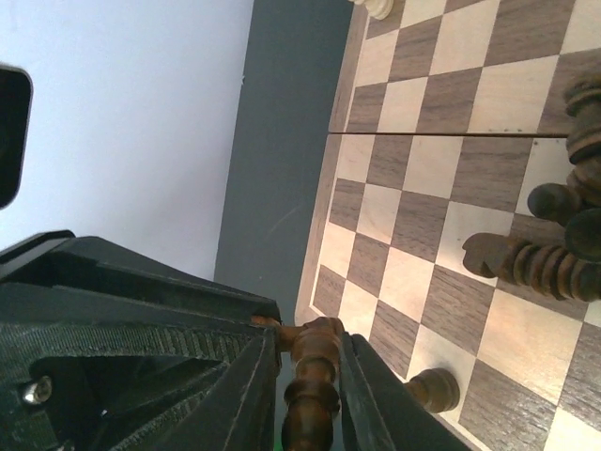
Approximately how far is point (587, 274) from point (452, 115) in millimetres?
91

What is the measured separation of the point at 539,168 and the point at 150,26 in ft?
1.798

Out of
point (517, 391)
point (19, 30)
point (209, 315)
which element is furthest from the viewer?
point (19, 30)

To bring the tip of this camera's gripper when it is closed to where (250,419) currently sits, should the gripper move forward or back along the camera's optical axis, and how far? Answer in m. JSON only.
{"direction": "back", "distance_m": 0.037}

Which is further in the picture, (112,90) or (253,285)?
(112,90)

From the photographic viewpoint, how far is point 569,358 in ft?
0.389

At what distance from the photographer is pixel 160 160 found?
21.76 inches

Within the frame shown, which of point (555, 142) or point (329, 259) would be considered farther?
point (329, 259)

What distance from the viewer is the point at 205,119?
570 millimetres

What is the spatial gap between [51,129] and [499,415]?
0.569 metres

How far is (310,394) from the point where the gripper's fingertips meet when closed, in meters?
0.011

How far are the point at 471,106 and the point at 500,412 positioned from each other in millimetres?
124

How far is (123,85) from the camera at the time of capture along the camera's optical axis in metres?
0.512

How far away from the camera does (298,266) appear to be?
328 mm

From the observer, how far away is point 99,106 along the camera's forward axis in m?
0.504

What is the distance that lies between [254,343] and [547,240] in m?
0.109

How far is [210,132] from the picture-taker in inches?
22.73

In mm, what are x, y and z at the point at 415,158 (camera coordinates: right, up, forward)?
(60, 34, 184)

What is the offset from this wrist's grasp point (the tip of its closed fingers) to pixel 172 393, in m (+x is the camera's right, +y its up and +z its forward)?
(-0.041, -0.019, 0.018)

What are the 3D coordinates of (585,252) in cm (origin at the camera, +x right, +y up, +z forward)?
(7.3, -0.6, 9.1)

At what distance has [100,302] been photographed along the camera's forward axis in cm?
10.0

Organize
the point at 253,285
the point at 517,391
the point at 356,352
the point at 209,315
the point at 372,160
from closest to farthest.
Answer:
the point at 356,352, the point at 209,315, the point at 517,391, the point at 372,160, the point at 253,285

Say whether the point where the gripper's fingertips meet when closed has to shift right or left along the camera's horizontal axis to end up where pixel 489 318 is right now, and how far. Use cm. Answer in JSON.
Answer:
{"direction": "right", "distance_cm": 7.3}

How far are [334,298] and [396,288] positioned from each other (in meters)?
0.056

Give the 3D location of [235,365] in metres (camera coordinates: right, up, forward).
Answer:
(-0.012, -0.027, 0.072)

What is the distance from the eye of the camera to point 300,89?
0.356 metres

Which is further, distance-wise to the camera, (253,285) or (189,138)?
(189,138)
